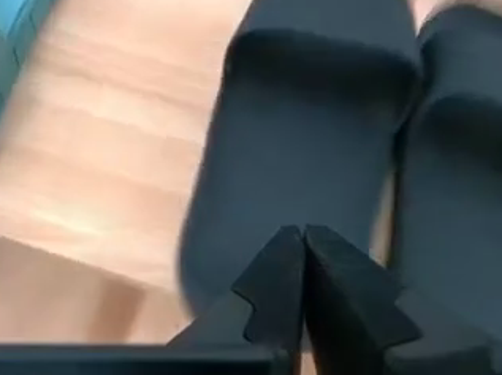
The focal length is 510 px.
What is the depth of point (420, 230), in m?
0.222
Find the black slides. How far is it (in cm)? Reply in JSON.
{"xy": [384, 170], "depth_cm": 23.7}
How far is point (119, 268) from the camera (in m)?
0.225
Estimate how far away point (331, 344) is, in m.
0.079
